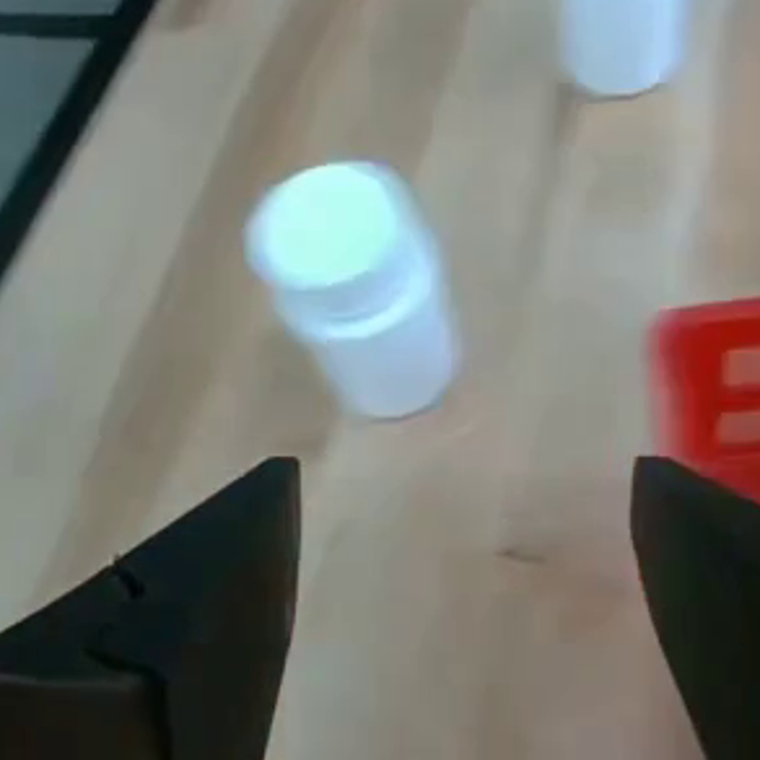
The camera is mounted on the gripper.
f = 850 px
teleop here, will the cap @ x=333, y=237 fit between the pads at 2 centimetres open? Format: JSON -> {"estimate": false}
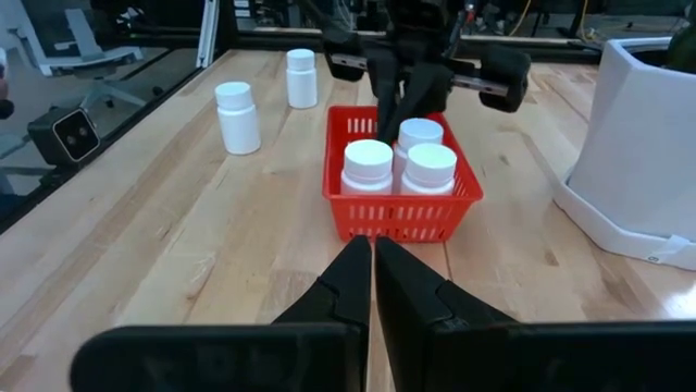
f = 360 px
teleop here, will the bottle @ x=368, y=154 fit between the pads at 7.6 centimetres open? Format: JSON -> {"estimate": true}
